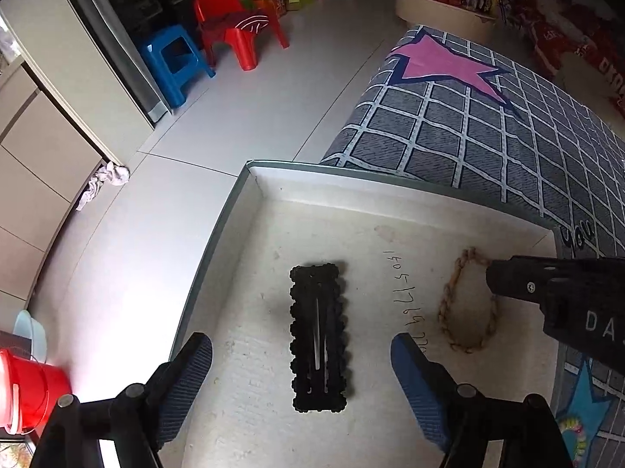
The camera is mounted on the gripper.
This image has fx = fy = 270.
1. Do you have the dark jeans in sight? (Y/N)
N
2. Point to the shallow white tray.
(255, 210)
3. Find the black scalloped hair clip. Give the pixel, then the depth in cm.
(319, 340), 13.8 centimetres
